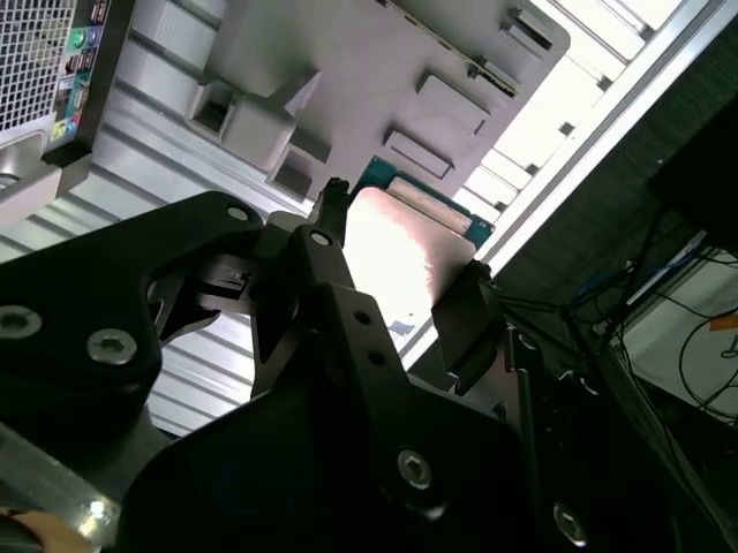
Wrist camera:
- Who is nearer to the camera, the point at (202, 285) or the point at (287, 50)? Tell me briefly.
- The point at (202, 285) is closer to the camera.
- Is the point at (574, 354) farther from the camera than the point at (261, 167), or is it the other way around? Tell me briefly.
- That would be the point at (574, 354).
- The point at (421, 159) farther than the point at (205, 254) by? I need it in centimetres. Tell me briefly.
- 26.8 centimeters, approximately.
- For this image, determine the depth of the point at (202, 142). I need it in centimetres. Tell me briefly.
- 37.6 centimeters.
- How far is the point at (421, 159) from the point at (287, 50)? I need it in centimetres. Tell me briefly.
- Close to 12.8 centimeters.
